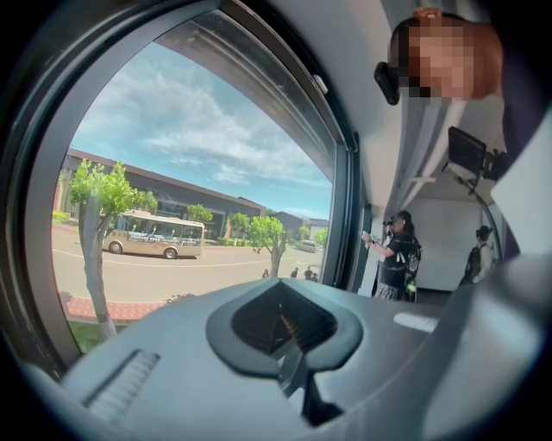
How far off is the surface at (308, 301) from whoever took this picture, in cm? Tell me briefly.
From the viewpoint of this photo, the surface at (308, 301) is 7.2 centimetres away.
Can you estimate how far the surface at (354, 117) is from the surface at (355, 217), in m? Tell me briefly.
The Euclidean distance from the surface at (355, 217) to the surface at (354, 117) measures 0.478 metres.
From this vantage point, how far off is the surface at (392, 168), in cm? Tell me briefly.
Relative to the camera, the surface at (392, 168) sits at a depth of 73.7 centimetres.
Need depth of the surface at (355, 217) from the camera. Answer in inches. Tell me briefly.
Along the camera's viewing axis, the surface at (355, 217) is 22.2 inches out.
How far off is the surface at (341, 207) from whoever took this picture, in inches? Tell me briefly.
Along the camera's viewing axis, the surface at (341, 207) is 22.6 inches out.
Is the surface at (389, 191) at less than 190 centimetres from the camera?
yes
